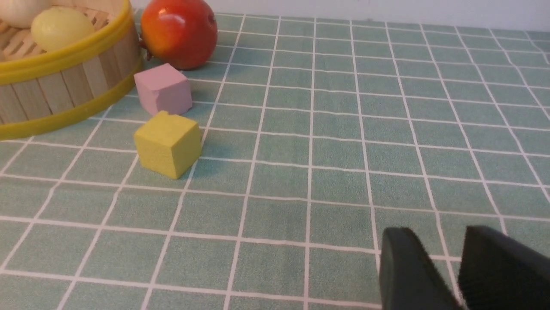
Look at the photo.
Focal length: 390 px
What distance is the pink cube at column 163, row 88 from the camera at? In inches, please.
Around 13.5 inches.

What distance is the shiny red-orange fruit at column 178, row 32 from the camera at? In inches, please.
Around 15.0 inches.

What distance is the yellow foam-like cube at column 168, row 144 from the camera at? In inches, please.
Around 11.3 inches.

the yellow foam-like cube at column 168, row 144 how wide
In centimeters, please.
About 5.3 centimeters.

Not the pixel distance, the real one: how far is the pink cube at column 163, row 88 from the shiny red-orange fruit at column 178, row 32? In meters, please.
That's roughly 0.073 meters.

